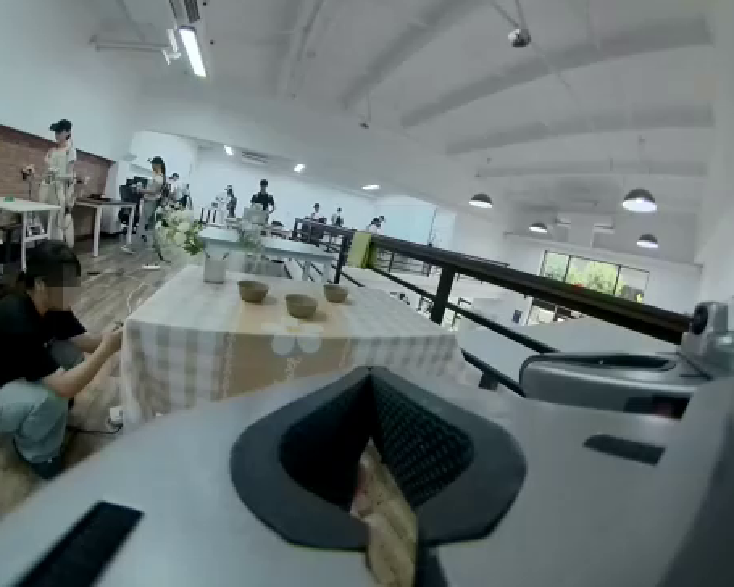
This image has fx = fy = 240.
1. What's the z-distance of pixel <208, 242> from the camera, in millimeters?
Around 1676 mm.
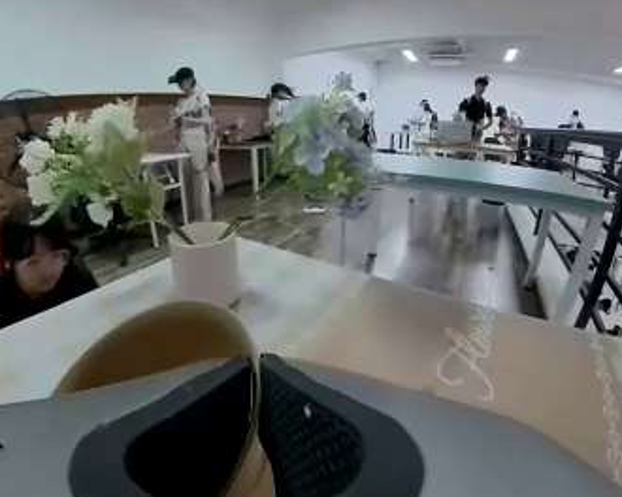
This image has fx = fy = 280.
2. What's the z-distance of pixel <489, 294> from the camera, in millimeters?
Around 1678 mm.
